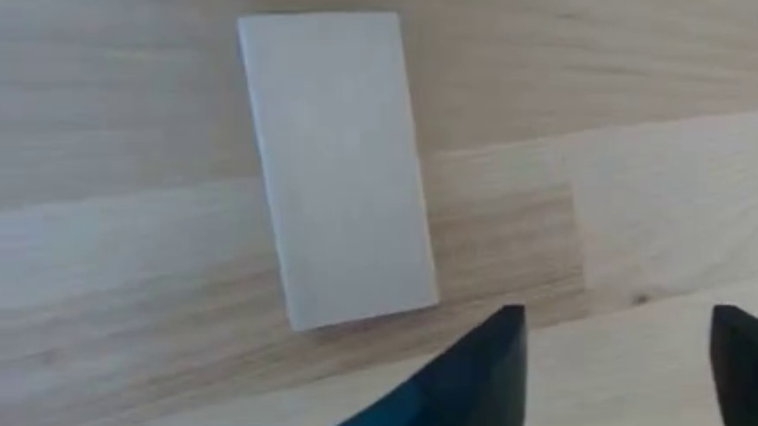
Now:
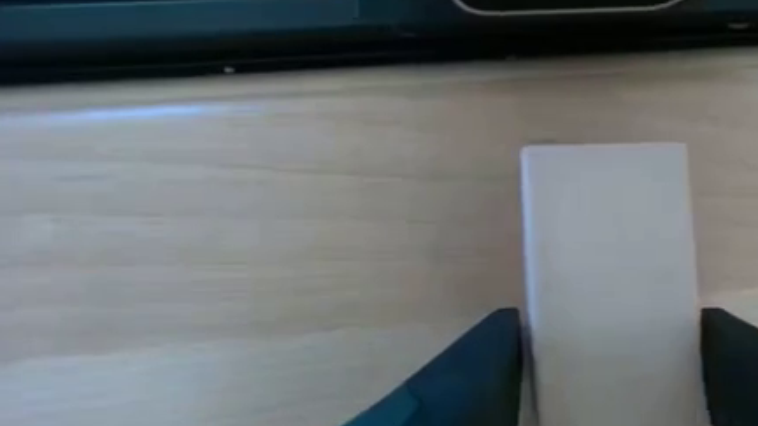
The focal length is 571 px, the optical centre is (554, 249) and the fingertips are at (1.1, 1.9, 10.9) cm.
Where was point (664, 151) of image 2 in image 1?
[374, 20]
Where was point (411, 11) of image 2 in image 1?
out of view
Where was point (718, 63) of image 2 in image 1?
out of view
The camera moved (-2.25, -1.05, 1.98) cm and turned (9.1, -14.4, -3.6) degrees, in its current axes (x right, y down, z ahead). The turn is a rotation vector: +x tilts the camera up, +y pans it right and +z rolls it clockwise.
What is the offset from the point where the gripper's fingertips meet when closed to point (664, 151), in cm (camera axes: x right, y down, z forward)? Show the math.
Same point in image 1: (374, 20)
Lens distortion: small
Corrected for the turn = (374, 20) rotated by (-9.1, 14.4, 3.6) degrees = (539, 122)
Disparity in x = 539 − 664 = -125 px
Pixels from centre = 539 − 554 = -15 px
Depth = (focal length × move right − pixels from centre × move ahead) / disparity = (571 × (-2.25) − (-15) × 1.98) / (-125) = (-1284.75 − (-29.7)) / (-125) = -1255.05 / (-125) = 10.0 cm
Right of the camera = (x − centre x) × depth / focal length = (664 − 554) × 10.0 / 571 = 1.9 cm
Down from the camera = (y − centre y) × depth / focal length = (151 − 249) × 10.0 / 571 = -1.7 cm
From the fingertips = (right, down, depth) − fingertips = (1.9, -1.7, 10.0) − (1.1, 1.9, 10.9) = (0.8, -3.6, -0.9) cm
Between the fingers? no
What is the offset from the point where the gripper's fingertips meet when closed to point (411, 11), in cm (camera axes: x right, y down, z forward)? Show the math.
Same point in image 1: out of view, so can't triangulate
Estimated depth ≈ 9.9 cm
Right of the camera = (x − centre x) × depth / focal length = (411 − 554) × 9.9 / 571 = -2.5 cm
Down from the camera = (y − centre y) × depth / focal length = (11 − 249) × 9.9 / 571 = -4.1 cm
From the fingertips = (right, down, depth) − fingertips = (-2.5, -4.1, 9.9) − (1.1, 1.9, 10.9) = (-3.6, -6.0, -1.0) cm
Between the fingers? no
